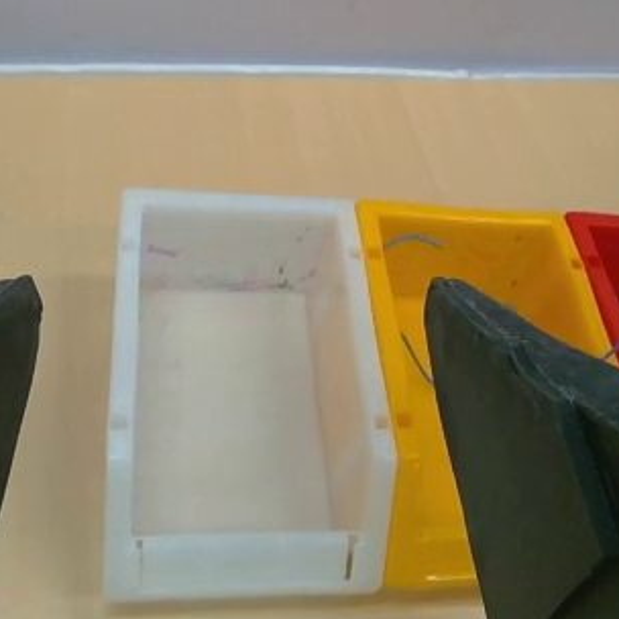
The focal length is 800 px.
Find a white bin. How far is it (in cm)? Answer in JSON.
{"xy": [249, 430], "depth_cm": 41.1}
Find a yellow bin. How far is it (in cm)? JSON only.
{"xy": [522, 257], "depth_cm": 45.0}
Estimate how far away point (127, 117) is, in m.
0.54
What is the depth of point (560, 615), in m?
0.09
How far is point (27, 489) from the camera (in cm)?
37.6
